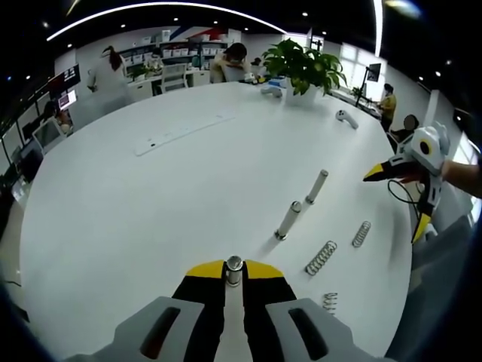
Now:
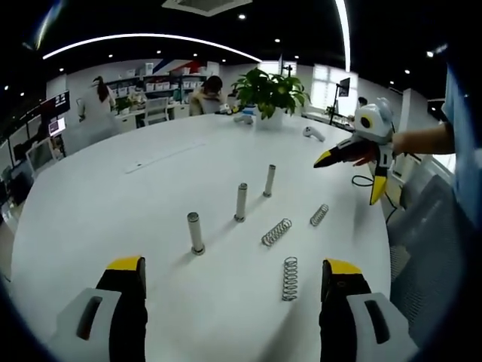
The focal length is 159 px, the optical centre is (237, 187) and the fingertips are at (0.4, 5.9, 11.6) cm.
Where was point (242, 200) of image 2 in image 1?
[291, 220]
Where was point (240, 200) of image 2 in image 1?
[288, 220]
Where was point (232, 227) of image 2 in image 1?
[272, 247]
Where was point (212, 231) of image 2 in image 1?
[250, 252]
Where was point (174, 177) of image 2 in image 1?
[196, 164]
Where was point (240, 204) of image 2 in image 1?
[287, 223]
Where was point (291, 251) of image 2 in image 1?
[332, 282]
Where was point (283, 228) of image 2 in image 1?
[328, 255]
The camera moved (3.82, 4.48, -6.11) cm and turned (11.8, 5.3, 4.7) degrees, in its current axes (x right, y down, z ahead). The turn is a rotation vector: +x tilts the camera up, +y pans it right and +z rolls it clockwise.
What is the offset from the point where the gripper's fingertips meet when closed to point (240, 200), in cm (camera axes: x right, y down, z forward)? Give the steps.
In image 1: (288, 220)
Lens distortion: small
Corrected for the turn = (288, 220) rotated by (-11.8, -5.3, -4.7) degrees = (279, 251)
Shift in y = 251 - 200 = 51 px
Pixels from centre = 251 - 187 = 64 px
Depth = (focal length * move down - pixels from centre * move ahead) / shift = (159 * 4.48 - 64 * (-6.11)) / 51 = (712.32 - (-391.04)) / 51 = 1103.36 / 51 = 21.6 cm
Right of the camera = (x - centre x) * depth / focal length = (240 - 237) * 21.6 / 159 = 0.4 cm
Down from the camera = (y - centre y) * depth / focal length = (200 - 187) * 21.6 / 159 = 1.8 cm
From the fingertips = (right, down, depth) - fingertips = (0.4, 1.8, 21.6) - (0.4, 5.9, 11.6) = (0.0, -4.1, 10.0) cm
Between the fingers? no
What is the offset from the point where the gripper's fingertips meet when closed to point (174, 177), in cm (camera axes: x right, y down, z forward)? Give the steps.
In image 1: (196, 164)
Lens distortion: small
Corrected for the turn = (196, 164) rotated by (-11.8, -5.3, -4.7) degrees = (180, 201)
Shift in y = 201 - 177 = 24 px
Pixels from centre = 201 - 187 = 14 px
Depth = (focal length * move down - pixels from centre * move ahead) / shift = (159 * 4.48 - 14 * (-6.11)) / 24 = (712.32 - (-85.54)) / 24 = 797.86 / 24 = 33.2 cm
Right of the camera: about -13.9 cm
Down from the camera: about -2.2 cm
From the fingertips = (right, down, depth) - fingertips = (-13.9, -2.2, 33.2) - (0.4, 5.9, 11.6) = (-14.3, -8.1, 21.6) cm
Between the fingers? no
